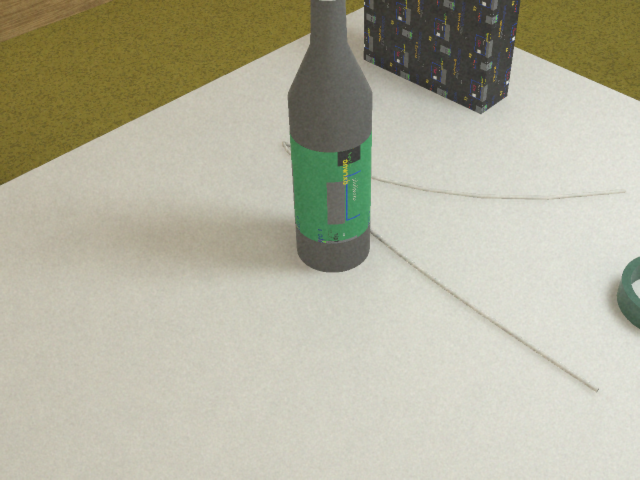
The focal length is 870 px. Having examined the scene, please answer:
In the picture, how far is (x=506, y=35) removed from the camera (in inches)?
40.37

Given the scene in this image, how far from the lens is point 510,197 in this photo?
94.8cm

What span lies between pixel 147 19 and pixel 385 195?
8.225ft

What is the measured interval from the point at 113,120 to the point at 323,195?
2.079 m

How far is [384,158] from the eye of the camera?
1011mm

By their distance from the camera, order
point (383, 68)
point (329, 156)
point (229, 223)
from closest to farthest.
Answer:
point (329, 156)
point (229, 223)
point (383, 68)

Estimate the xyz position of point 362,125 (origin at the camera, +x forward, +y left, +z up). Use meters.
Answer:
(0.768, -0.038, 0.101)

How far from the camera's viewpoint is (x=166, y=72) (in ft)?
9.696

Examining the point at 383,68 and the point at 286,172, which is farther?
the point at 383,68

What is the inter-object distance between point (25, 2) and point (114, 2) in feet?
1.155

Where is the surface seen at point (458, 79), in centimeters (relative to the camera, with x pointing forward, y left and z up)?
(106.8, -17.0, 19.8)

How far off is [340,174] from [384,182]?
0.643 feet

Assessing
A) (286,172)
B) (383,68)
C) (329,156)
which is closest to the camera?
(329,156)

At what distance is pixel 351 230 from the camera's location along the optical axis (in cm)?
84.1

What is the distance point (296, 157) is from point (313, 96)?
73 mm

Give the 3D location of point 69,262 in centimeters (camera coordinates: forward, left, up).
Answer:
(89.5, 25.8, -2.3)

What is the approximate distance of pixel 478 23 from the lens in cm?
100.1

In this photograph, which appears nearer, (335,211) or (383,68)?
(335,211)

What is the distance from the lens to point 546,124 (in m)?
1.053

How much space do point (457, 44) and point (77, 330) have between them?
0.553 meters

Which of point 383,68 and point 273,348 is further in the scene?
point 383,68

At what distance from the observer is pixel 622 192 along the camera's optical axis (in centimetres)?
95.1

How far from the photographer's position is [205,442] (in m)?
0.728
